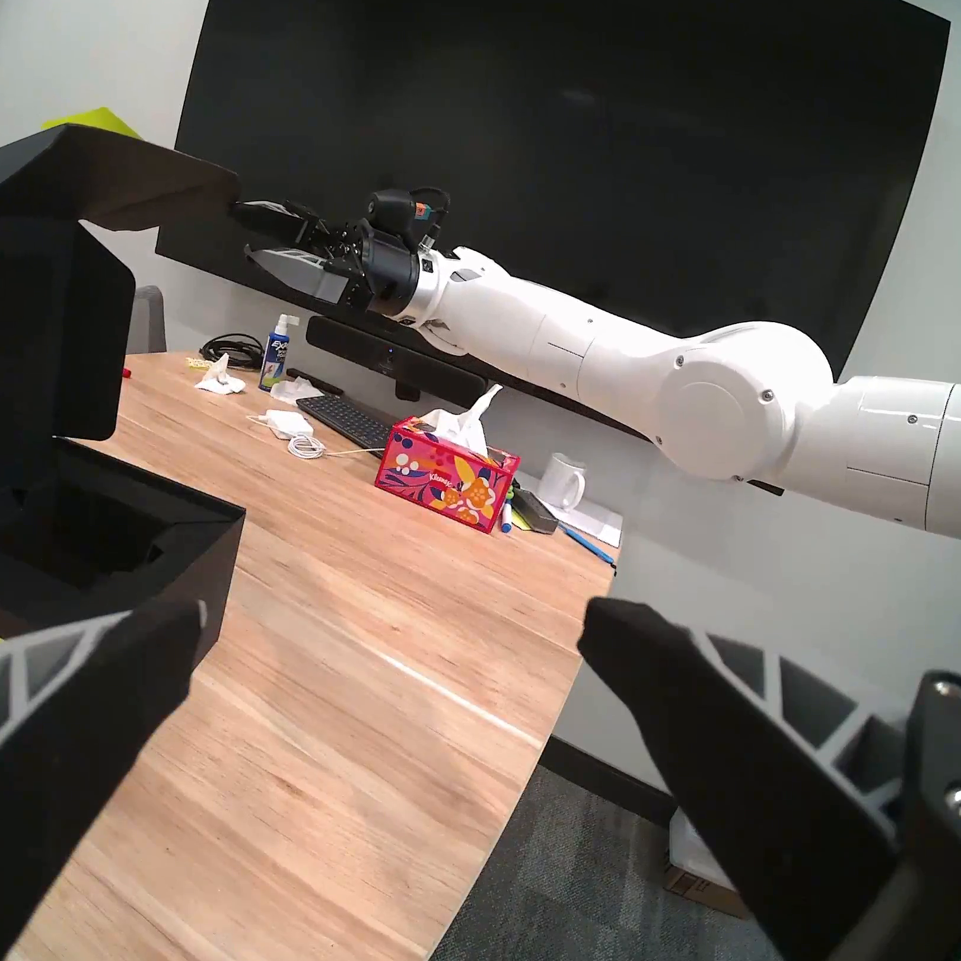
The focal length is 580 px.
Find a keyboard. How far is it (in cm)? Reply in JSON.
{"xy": [341, 415], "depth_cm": 135.4}
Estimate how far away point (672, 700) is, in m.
0.081
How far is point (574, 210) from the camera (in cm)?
110.0
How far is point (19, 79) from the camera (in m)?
1.888
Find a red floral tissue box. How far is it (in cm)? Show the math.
Position in the image: (426, 468)
Opposite edges: (385, 450), (506, 496)
Apparent span = √((506 − 385)² + (496 − 450)²) = 129 px
Physical span ≈ 22.7 cm
Distance from the camera = focal length × physical span ÷ apparent span = 580 × 22.7 ÷ 129 = 102.1 cm
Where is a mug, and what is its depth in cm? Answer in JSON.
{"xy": [563, 480], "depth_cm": 120.0}
